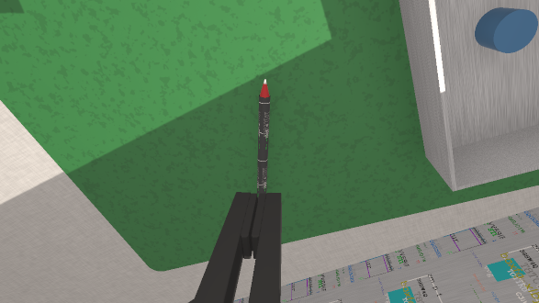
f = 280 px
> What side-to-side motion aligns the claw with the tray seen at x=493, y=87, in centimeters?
15.6 centimetres to the right
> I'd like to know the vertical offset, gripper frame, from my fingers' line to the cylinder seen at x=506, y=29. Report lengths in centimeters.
4.8 centimetres up
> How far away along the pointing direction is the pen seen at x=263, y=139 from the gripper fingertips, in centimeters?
11.2 centimetres
